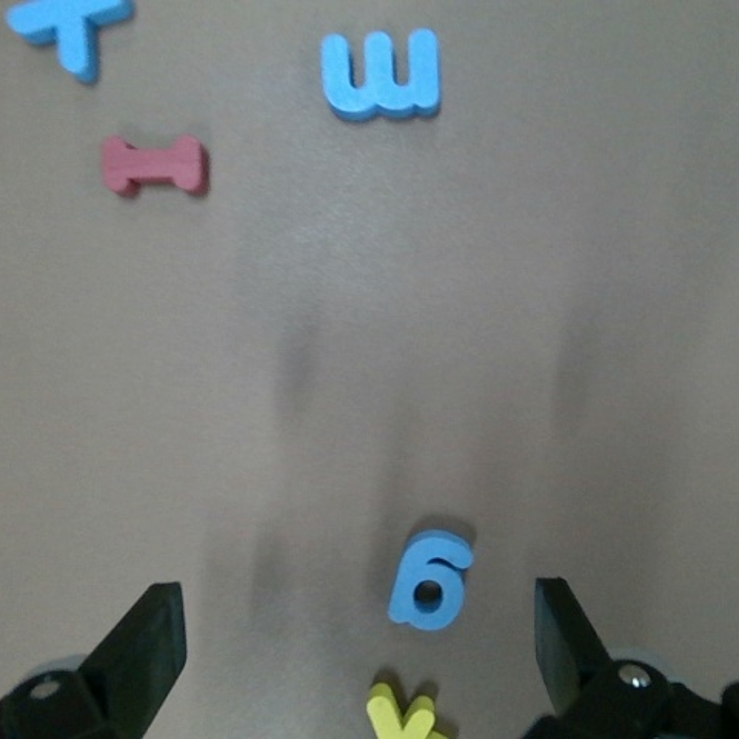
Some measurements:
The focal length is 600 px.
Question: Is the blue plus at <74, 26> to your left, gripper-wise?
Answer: Yes

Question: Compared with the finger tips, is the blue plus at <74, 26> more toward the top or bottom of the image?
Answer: Top

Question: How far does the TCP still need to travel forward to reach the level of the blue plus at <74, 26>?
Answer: 0.042 metres

